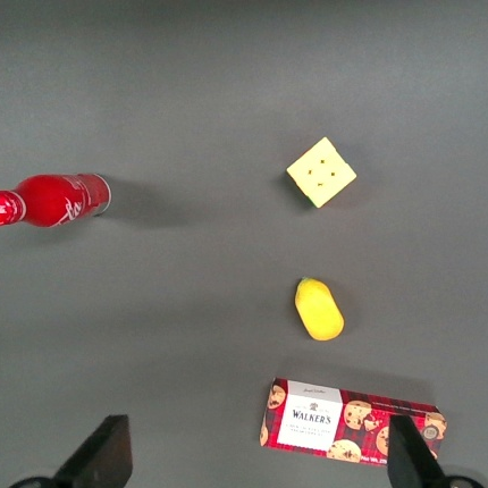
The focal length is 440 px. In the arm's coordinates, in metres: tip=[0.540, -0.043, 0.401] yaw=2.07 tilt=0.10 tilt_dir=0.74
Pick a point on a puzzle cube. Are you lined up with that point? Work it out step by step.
Puzzle cube: at (320, 173)
Going straight down, the gripper lands at: (267, 243)
Error right in the picture ≈ 0.062 m
Error up in the picture ≈ 0.086 m
Picture right, in the arm's axes = (cos(yaw), sin(yaw)) = (cos(2.07), sin(2.07)) = (-0.479, 0.878)
Picture up, in the arm's axes = (-sin(yaw), cos(yaw)) = (-0.878, -0.479)
Move = error right · picture right + error up · picture up = 0.062 · (-0.479, 0.878) + 0.086 · (-0.878, -0.479) = (-0.105, 0.013) m
Goal = tip + move = (0.540, -0.043) + (-0.105, 0.013) = (0.435, -0.030) m
Length of the move = √((-0.105)² + 0.013²) = 0.106 m
Lined up (within 0.02 m)? 0.106 ≥ 0.02, so no
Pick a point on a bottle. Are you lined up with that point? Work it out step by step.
Bottle: at (48, 199)
Going straight down, the gripper lands at: (267, 243)
Error right in the picture ≈ -0.207 m
Error up in the picture ≈ 0.069 m
Picture right, in the arm's axes = (cos(yaw), sin(yaw)) = (cos(2.07), sin(2.07)) = (-0.479, 0.878)
Picture up, in the arm's axes = (-sin(yaw), cos(yaw)) = (-0.878, -0.479)
Move = error right · picture right + error up · picture up = -0.207 · (-0.479, 0.878) + 0.069 · (-0.878, -0.479) = (0.039, -0.215) m
Goal = tip + move = (0.540, -0.043) + (0.039, -0.215) = (0.579, -0.258) m
Length of the move = √(0.039² + (-0.215)²) = 0.219 m
Lined up (within 0.02 m)? 0.219 ≥ 0.02, so no
